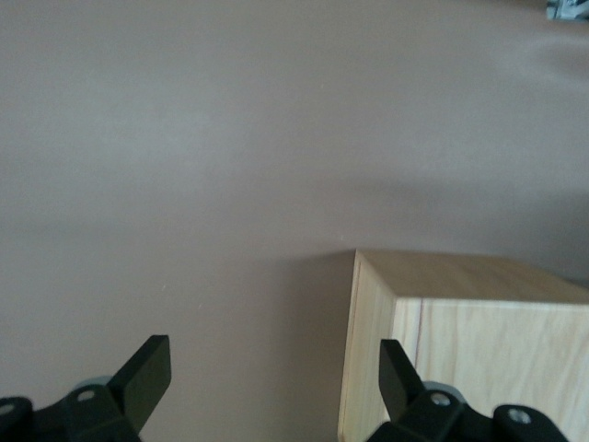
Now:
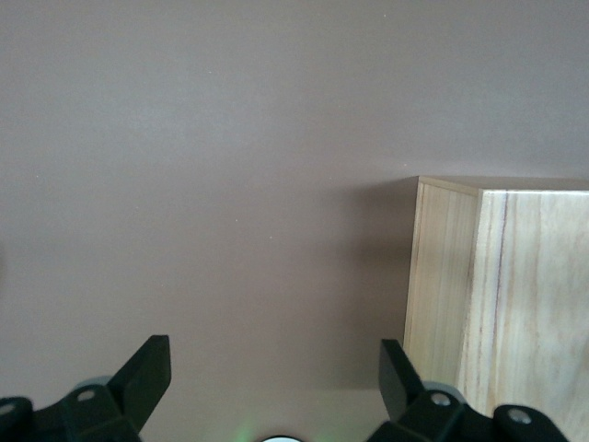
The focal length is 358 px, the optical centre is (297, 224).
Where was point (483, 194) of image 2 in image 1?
[397, 304]
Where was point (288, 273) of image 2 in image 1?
[219, 342]
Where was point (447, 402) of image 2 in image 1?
on the gripper
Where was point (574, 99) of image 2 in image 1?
[512, 178]
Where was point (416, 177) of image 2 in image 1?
[353, 250]
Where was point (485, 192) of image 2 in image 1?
[399, 301]
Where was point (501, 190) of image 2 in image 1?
[415, 298]
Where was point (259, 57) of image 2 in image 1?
[191, 123]
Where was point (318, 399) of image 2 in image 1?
out of view
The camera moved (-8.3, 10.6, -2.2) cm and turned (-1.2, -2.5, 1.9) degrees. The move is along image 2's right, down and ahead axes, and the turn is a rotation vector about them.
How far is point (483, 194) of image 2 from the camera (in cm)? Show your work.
In image 1: (397, 304)
Lens distortion: small
With the camera's turn undone = (397, 304) rotated by (1.2, 2.5, -1.9) degrees = (416, 294)
Shift in y = 294 − 194 = 100 px
Pixels from centre = 294 − 224 = 70 px
Depth = (focal length × move down − pixels from centre × move ahead) / shift = (358 × 10.6 − 70 × (-2.2)) / 100 = (3794.8 − (-154)) / 100 = 3948.8 / 100 = 39.5 cm
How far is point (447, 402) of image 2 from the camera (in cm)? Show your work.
In image 1: it moves with the camera, so can't triangulate
Depth by eye ≈ 10.1 cm
